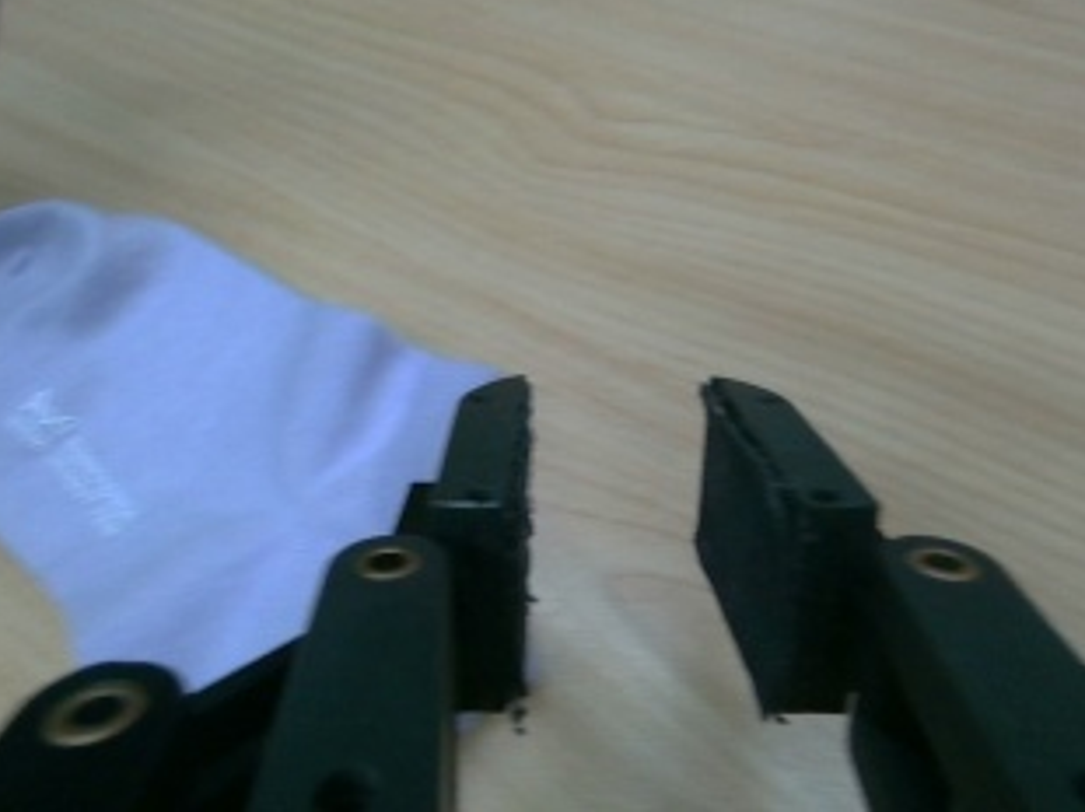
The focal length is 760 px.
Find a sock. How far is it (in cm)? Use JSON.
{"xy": [141, 428], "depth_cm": 17.3}
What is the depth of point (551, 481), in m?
0.15
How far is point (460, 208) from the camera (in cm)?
20.6
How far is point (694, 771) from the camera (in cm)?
12.0
